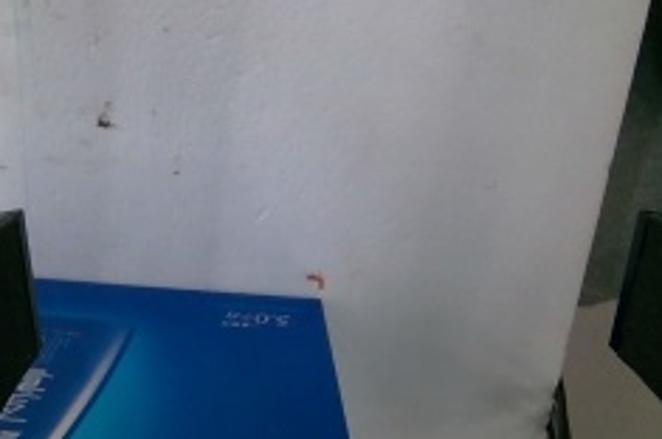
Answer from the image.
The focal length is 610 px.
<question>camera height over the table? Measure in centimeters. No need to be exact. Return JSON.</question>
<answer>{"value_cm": 30}</answer>
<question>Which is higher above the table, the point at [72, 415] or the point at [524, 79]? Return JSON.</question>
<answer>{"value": "point at [72, 415]"}</answer>
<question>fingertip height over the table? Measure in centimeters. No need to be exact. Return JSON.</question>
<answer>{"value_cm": 20}</answer>
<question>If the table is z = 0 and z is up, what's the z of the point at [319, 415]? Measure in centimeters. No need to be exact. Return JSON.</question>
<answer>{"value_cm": 11}</answer>
